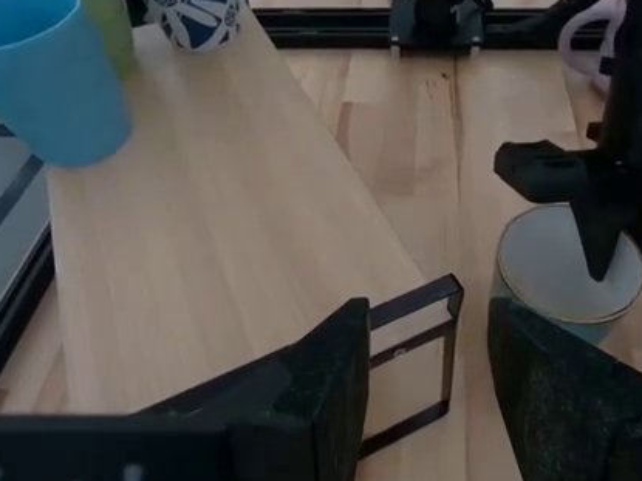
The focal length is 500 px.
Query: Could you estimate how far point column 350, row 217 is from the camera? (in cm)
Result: 30.8 centimeters from the camera.
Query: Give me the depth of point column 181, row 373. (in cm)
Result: Around 25.7 centimeters.
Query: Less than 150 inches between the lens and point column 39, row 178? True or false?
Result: True
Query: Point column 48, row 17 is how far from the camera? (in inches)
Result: It's roughly 14.2 inches from the lens.
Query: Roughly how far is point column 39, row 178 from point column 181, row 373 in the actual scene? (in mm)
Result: Just about 1843 millimeters.
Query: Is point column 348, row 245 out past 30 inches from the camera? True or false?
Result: False
